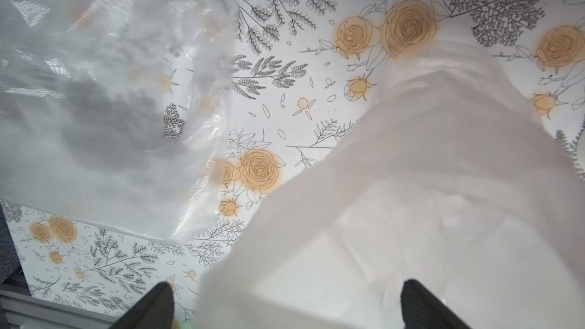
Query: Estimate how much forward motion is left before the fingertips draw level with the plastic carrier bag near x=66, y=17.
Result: 20.3 centimetres
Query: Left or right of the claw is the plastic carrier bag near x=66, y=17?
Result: Left
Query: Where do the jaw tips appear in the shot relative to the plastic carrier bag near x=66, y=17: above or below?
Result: Below
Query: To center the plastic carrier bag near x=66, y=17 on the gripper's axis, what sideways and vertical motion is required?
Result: 20.5 centimetres to the left; 8.4 centimetres up
